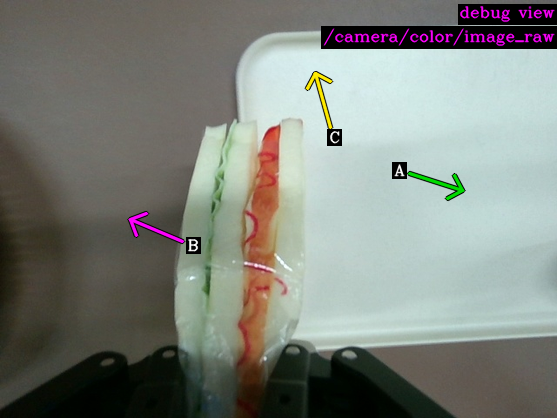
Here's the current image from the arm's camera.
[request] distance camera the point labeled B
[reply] Approx. 28.6 cm
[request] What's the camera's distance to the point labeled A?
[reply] Approx. 28.8 cm
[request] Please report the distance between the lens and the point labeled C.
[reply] Approx. 26.4 cm
